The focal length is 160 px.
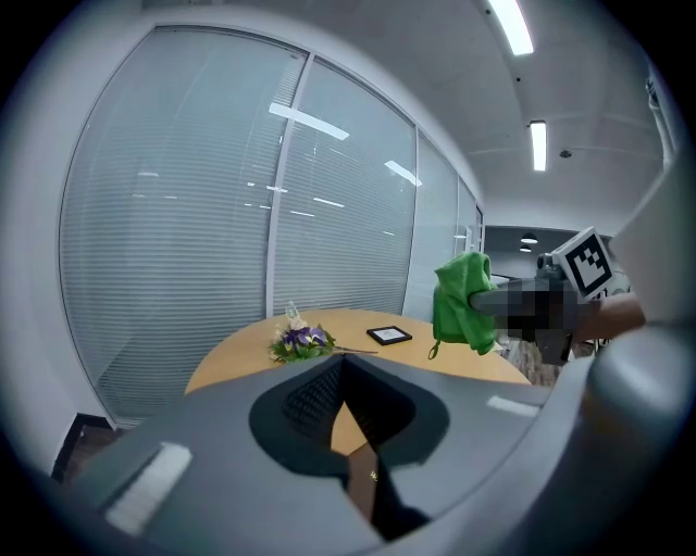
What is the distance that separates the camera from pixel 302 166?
0.712 meters

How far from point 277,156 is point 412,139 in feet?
4.198

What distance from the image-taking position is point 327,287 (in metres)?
0.901

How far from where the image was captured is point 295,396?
0.062 m

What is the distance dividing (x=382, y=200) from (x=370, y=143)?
0.402 meters

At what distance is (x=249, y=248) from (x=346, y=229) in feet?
1.703

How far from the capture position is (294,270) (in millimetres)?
775

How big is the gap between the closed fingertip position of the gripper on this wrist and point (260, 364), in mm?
387

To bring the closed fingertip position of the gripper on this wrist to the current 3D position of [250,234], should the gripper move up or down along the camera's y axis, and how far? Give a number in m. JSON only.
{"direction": "up", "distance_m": 0.232}

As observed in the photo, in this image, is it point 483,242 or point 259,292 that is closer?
point 259,292

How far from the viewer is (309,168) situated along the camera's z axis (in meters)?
0.733

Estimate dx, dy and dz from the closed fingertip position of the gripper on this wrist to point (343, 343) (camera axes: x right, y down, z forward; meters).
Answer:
(-0.014, 0.181, 0.429)

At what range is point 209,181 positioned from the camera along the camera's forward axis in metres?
0.496

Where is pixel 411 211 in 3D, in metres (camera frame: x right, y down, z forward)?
(0.554, -0.538, 1.262)

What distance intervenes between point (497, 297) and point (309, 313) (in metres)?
0.736

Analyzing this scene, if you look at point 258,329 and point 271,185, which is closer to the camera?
point 258,329

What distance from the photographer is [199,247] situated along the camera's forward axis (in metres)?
0.521

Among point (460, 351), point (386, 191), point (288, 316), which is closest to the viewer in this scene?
point (288, 316)

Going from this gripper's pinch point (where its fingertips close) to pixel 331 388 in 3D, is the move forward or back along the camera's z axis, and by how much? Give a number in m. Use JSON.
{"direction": "back", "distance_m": 0.023}

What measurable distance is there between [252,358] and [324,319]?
38.2 centimetres

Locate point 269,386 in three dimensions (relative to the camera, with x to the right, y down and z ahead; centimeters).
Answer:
(-3.5, 5.2, 6.4)

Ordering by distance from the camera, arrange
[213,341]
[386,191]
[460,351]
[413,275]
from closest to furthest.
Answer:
[460,351] < [213,341] < [386,191] < [413,275]

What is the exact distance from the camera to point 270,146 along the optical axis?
605 millimetres

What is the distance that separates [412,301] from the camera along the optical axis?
4.766 ft

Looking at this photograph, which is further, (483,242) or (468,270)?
(483,242)

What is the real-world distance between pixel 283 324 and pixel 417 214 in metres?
1.325

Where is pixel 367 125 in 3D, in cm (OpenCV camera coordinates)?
(15.1, -103.0, 88.6)
